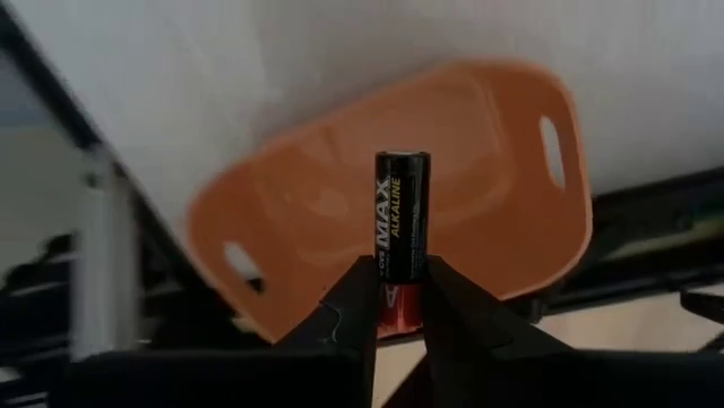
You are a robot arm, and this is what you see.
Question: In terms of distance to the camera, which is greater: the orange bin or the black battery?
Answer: orange bin

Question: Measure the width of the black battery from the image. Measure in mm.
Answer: 13

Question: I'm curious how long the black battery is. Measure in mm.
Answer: 34

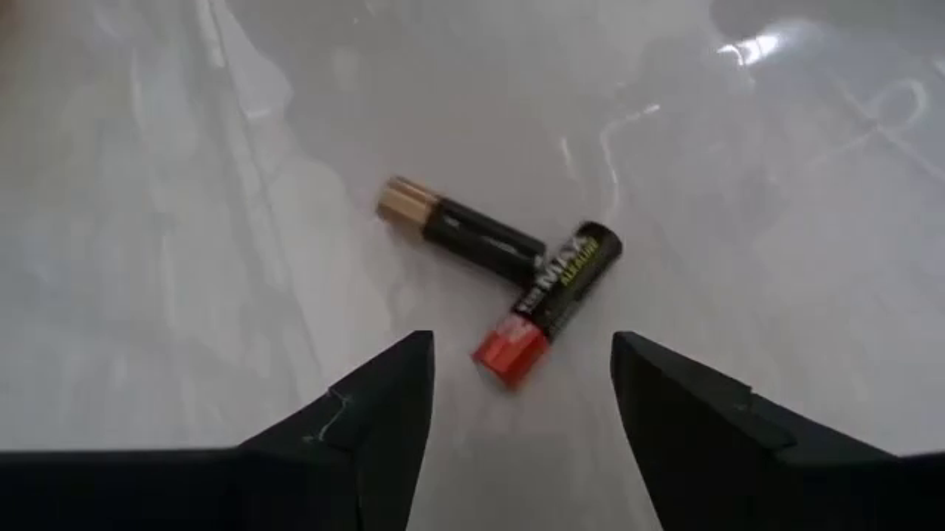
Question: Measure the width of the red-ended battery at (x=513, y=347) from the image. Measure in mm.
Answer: 12

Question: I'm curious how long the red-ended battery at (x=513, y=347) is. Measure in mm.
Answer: 49

